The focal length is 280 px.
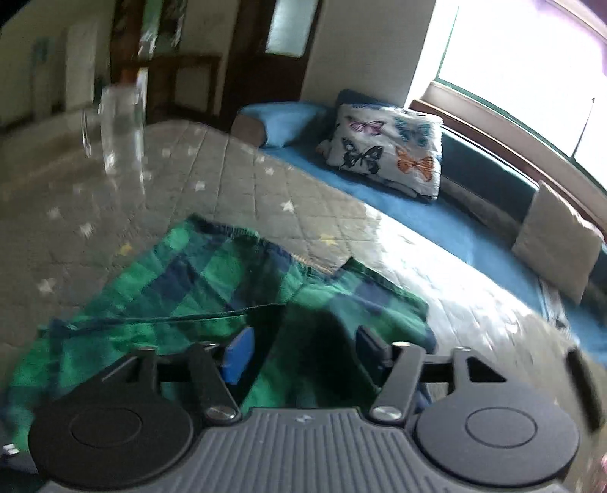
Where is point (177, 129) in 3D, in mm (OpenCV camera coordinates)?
(-287, -304, 539)

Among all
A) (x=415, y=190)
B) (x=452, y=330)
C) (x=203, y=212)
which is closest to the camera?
(x=452, y=330)

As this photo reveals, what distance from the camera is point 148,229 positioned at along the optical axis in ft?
0.95

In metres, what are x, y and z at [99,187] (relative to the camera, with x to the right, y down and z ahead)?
(-0.305, -0.114, 0.327)

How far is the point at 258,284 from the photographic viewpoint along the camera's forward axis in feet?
0.86

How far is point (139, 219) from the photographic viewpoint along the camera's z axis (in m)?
0.30

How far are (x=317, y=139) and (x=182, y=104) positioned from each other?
193.0 cm

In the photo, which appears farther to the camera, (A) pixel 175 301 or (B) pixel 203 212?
(B) pixel 203 212

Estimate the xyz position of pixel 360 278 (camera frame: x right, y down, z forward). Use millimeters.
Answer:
(62, 16, 304)

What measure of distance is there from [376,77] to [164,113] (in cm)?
240.8

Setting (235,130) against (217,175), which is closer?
(217,175)

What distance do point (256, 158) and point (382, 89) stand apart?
5.019 ft

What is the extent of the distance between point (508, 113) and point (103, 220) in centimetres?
261.6

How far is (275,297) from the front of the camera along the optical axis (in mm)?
254

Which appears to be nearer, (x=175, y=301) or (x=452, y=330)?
(x=175, y=301)

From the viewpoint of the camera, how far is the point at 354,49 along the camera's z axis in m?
1.46

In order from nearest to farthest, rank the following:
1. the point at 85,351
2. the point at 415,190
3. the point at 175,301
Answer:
1. the point at 85,351
2. the point at 175,301
3. the point at 415,190

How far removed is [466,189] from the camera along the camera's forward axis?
1419 mm

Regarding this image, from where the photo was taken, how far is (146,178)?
368mm

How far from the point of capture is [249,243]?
0.954ft

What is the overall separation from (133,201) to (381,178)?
1.24 meters

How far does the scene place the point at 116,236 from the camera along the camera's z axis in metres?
0.27

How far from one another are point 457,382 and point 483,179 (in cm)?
170.3
